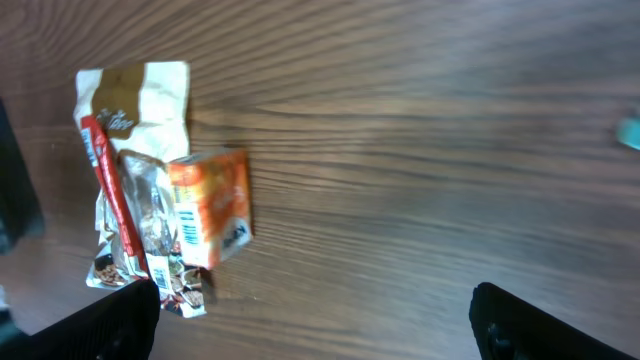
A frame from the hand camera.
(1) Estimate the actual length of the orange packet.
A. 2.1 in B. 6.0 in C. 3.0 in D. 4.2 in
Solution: C
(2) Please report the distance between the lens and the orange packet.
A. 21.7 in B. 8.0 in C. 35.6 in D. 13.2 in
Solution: B
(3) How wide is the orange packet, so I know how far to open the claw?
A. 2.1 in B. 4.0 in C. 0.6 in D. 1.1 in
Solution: A
